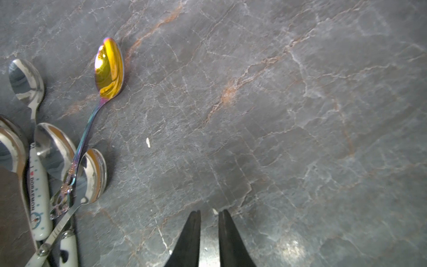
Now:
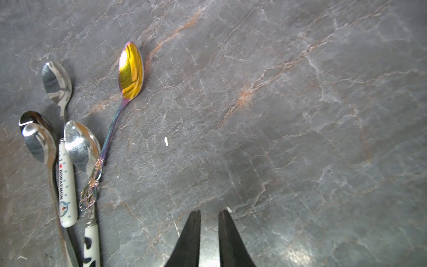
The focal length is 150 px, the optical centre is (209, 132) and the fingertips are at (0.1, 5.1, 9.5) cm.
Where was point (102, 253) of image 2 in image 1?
[81, 265]
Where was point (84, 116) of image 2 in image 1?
[58, 118]
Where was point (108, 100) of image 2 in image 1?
[85, 100]
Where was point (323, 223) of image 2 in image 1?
[310, 221]
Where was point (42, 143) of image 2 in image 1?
[9, 149]
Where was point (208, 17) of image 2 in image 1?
[189, 11]
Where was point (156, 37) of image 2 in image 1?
[135, 32]
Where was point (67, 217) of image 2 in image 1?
[40, 229]
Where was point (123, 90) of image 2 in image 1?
[102, 90]
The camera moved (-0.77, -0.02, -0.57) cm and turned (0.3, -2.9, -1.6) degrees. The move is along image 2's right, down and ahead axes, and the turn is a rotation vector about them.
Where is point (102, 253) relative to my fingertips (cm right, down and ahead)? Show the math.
In image 1: (81, 265)
Lens distortion: small
Without the rotation = (81, 265) rotated by (-0.3, 2.9, 1.6) degrees = (90, 258)
Parallax in x = 90 - 102 = -12 px
Pixels from centre = 90 - 209 = -119 px
Depth = (focal length × move right - pixels from centre × move ahead) / parallax = (150 × (-0.77) - (-119) × (-0.57)) / (-12) = (-115.5 - 67.83) / (-12) = -183.33 / (-12) = 15.3 cm
Right of the camera ≈ -10.9 cm
Down from the camera ≈ 11.5 cm
From the fingertips = (right, down, depth) - fingertips = (-10.9, 11.5, 15.3) - (0.1, 5.1, 9.5) = (-11.0, 6.4, 5.8) cm
Would the fingertips close on that exact spot? no
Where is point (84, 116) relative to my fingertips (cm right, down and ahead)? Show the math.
In image 1: (58, 118)
Lens distortion: small
Without the rotation = (58, 118) rotated by (-0.3, 2.9, 1.6) degrees = (73, 116)
Parallax in x = 73 - 84 = -11 px
Pixels from centre = 73 - 209 = -136 px
Depth = (focal length × move right - pixels from centre × move ahead) / parallax = (150 × (-0.77) - (-136) × (-0.57)) / (-11) = (-115.5 - 77.52) / (-11) = -193.02 / (-11) = 17.5 cm
Right of the camera ≈ -14.7 cm
Down from the camera ≈ -1.8 cm
From the fingertips = (right, down, depth) - fingertips = (-14.7, -1.8, 17.5) - (0.1, 5.1, 9.5) = (-14.8, -6.9, 8.0) cm
Would the fingertips close on that exact spot? no
